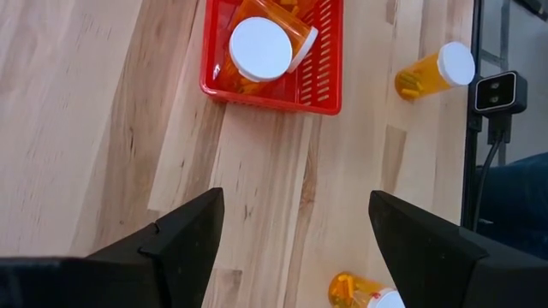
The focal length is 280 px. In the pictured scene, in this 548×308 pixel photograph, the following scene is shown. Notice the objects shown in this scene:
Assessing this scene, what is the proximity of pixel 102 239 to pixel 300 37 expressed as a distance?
22.5 centimetres

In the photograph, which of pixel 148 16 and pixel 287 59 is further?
pixel 148 16

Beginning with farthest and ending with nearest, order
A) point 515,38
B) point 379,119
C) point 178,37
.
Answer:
point 515,38 > point 379,119 > point 178,37

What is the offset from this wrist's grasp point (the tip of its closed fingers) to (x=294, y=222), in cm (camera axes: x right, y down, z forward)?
(0.7, 4.4, 15.6)

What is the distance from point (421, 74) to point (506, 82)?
0.419 feet

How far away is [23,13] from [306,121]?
241 millimetres

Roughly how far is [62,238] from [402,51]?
387 mm

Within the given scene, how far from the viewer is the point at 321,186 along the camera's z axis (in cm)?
28.0

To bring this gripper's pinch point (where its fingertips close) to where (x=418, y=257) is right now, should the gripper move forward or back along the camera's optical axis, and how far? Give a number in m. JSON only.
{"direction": "back", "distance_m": 0.030}

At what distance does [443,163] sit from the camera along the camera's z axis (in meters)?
0.347

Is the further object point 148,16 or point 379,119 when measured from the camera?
point 379,119

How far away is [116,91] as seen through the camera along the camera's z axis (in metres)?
0.220

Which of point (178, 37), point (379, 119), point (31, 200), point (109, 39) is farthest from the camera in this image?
point (379, 119)

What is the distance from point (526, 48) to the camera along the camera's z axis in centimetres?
200.5

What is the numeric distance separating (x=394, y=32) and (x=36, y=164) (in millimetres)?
380

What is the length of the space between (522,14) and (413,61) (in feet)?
8.344

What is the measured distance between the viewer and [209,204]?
0.090 metres

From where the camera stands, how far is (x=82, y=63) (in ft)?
0.697

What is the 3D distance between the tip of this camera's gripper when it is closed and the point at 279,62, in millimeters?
124

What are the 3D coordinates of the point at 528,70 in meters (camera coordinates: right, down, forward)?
(1.831, -0.622, 1.989)

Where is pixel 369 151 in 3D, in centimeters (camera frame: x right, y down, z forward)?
(10.3, -0.5, 30.6)

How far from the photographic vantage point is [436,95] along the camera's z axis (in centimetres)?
35.4

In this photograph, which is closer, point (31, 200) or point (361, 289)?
point (31, 200)

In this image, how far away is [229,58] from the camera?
0.671 ft

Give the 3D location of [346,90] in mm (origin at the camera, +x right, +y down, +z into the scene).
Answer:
(77, -72, 302)

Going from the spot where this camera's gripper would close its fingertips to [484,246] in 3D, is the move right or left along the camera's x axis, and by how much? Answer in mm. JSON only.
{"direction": "right", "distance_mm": 39}

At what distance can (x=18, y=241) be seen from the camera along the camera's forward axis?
0.189m
